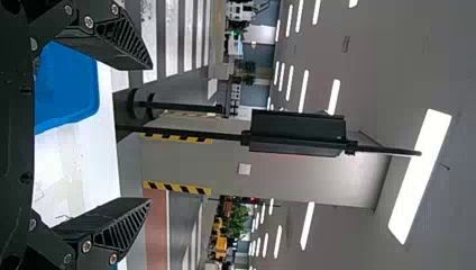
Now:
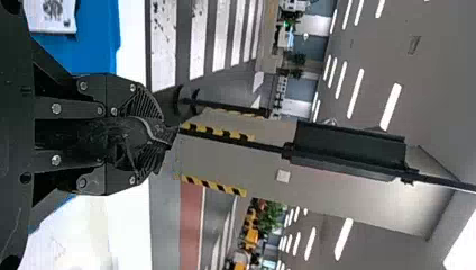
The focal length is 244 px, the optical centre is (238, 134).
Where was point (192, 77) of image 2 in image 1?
[146, 81]
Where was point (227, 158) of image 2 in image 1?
[188, 157]
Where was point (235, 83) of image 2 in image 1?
[189, 90]
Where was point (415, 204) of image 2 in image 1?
[361, 179]
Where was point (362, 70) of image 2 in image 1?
[306, 71]
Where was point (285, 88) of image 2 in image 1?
[239, 95]
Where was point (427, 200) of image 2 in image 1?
[370, 174]
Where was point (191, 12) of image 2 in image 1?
[140, 16]
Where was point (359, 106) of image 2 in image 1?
[308, 105]
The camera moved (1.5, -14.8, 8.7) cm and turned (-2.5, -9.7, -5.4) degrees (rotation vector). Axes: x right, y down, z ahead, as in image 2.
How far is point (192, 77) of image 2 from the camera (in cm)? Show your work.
Match in image 1: (146, 81)
Lens distortion: small
Corrected for the turn = (146, 81) rotated by (2.5, 9.7, 5.4) degrees = (196, 66)
Shift in y = 66 - 77 = -11 px
Pixels from centre = 66 - 134 = -68 px
Depth = (focal length * move down - pixels from centre * move ahead) / shift = (244 * (-14.8) - (-68) * 8.7) / (-11) = (-3611.2 - (-591.6)) / (-11) = -3019.6 / (-11) = 274.5 cm
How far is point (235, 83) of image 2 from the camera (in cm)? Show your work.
Match in image 1: (189, 90)
Lens distortion: small
Corrected for the turn = (189, 90) rotated by (2.5, 9.7, 5.4) degrees = (235, 77)
Shift in y = 77 - 83 = -6 px, too small to triangulate
Depth by eye ≈ 472.3 cm
